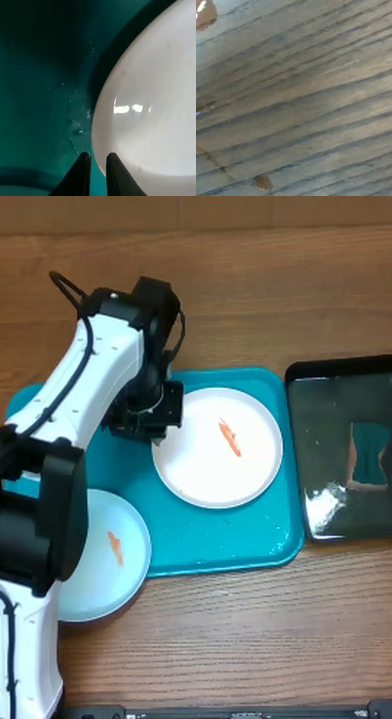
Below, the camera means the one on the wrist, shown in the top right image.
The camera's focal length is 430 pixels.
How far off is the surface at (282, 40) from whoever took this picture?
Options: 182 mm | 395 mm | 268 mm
182 mm
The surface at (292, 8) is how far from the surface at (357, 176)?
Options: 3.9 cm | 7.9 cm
7.9 cm
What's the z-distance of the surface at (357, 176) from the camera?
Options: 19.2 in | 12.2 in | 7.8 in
7.8 in
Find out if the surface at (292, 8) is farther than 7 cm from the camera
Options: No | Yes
Yes
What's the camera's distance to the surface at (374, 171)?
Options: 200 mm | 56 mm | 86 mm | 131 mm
200 mm
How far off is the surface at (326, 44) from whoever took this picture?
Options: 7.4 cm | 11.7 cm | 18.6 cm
18.6 cm
